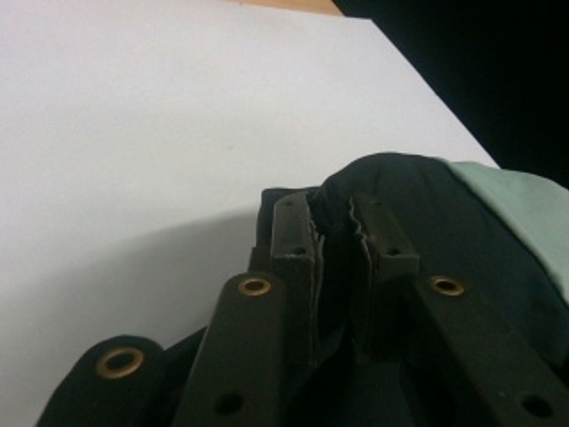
| the point at <397, 68> z-depth (cm) | 42.4 |
| range to the point at <479, 80> (cm) | 95.5 |
| the point at <180, 24> vs the point at <349, 86> nearer camera | point at <180, 24> |
| range to the point at <70, 317> (cm) | 14.2 |
| the point at <9, 278> vs the point at <153, 136> nearer camera | point at <9, 278> |
| line length the point at <349, 86> to the point at <153, 136> (cm) | 20.3 |
